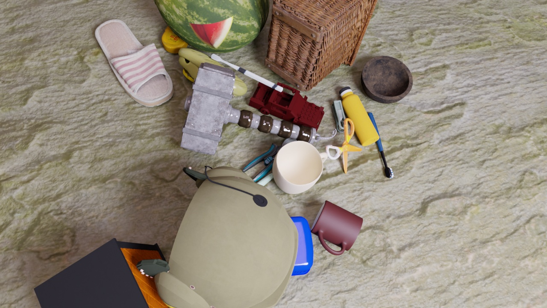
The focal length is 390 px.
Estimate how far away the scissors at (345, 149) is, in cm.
86.0
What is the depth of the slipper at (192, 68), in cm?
90.6
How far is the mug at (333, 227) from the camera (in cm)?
78.6
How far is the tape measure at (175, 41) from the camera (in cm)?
95.5
